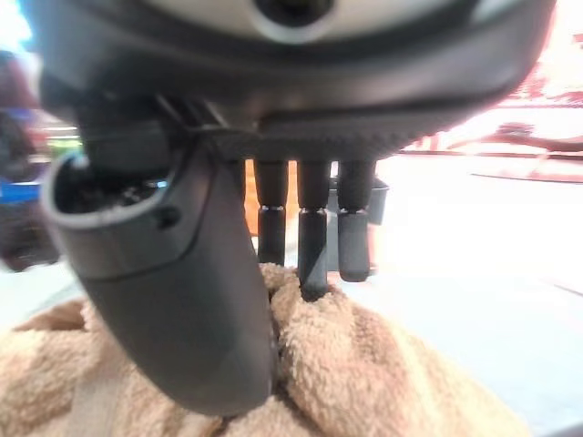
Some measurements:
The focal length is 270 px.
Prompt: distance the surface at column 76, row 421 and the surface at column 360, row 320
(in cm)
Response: 9.2

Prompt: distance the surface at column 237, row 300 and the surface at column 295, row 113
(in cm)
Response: 4.1

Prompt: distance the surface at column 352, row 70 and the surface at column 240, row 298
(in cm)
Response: 5.0

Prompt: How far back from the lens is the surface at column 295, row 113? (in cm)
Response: 5.2

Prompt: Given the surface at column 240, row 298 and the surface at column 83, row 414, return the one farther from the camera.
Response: surface at column 83, row 414

